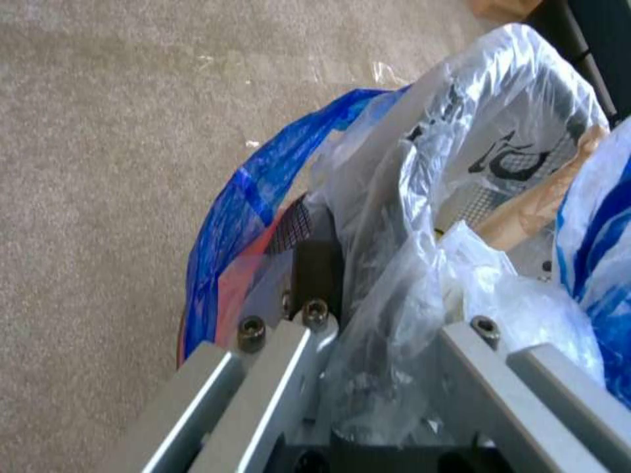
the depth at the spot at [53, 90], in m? 0.363 meters
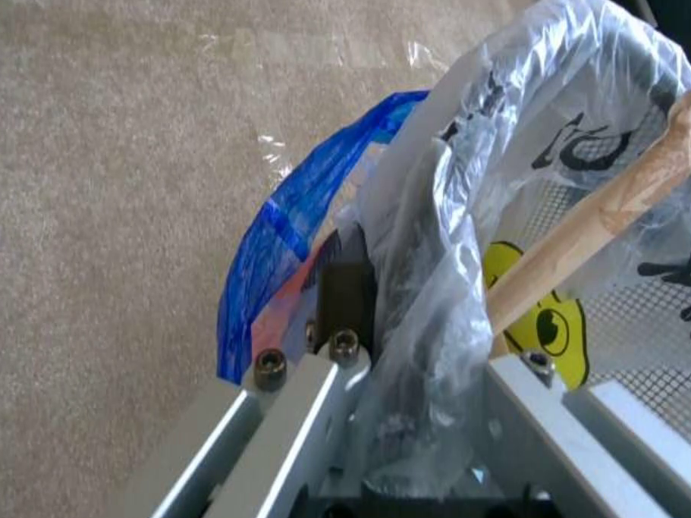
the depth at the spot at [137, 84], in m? 0.406 meters
